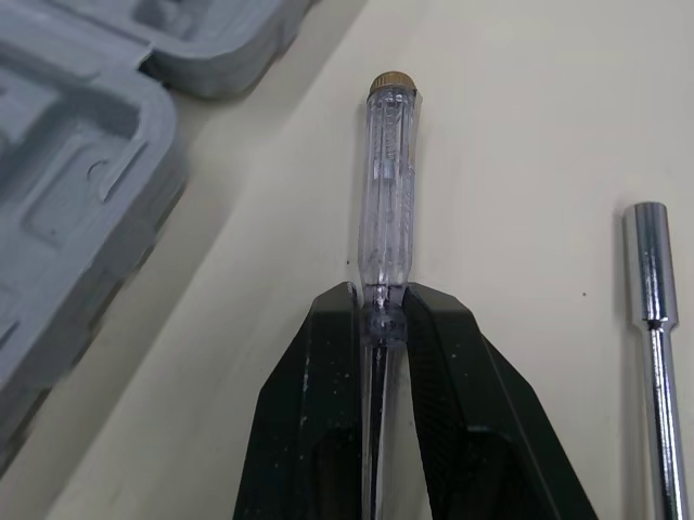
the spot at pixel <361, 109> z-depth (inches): 4.8
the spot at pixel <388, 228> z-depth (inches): 4.0
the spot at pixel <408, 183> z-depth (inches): 4.1
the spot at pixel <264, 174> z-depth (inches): 4.4
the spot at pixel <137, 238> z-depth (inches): 3.6
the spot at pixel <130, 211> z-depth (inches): 3.4
